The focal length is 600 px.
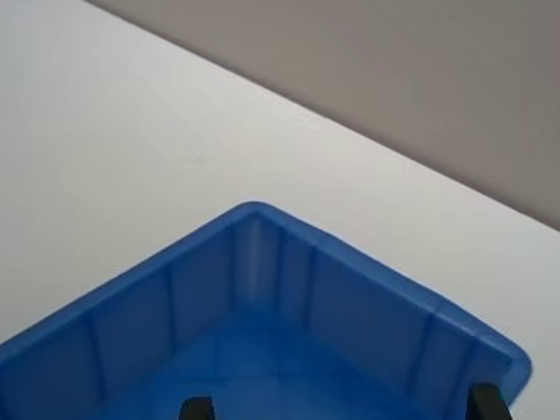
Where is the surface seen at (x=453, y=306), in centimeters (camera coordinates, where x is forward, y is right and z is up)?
(28.8, 8.6, -4.7)

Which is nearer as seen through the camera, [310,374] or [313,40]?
[310,374]

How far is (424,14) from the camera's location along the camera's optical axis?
1.600 ft

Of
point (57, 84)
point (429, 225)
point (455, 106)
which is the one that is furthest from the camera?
point (57, 84)

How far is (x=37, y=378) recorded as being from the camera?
0.27 meters

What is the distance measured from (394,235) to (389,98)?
15.1 centimetres

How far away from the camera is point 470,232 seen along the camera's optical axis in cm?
45.9

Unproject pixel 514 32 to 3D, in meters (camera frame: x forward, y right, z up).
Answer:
(0.443, 0.174, 0.131)

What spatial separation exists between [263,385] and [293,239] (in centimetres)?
8.3

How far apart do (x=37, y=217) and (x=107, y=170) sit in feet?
0.24

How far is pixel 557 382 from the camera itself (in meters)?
0.34

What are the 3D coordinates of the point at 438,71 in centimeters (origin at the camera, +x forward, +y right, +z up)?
(49.8, 13.2, 11.5)

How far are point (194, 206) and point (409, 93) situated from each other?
213mm

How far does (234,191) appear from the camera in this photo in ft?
1.59

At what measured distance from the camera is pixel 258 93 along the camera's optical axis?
62.3 centimetres

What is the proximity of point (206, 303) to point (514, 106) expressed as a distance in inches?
11.35

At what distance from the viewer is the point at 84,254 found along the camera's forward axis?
41.7cm

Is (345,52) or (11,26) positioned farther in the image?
(11,26)

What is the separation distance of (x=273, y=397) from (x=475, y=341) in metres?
0.11

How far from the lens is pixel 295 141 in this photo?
55.2 centimetres

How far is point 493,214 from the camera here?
0.48m

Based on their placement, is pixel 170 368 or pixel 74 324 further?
pixel 170 368

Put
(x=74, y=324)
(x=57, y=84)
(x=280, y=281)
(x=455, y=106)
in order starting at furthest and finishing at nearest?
1. (x=57, y=84)
2. (x=455, y=106)
3. (x=280, y=281)
4. (x=74, y=324)
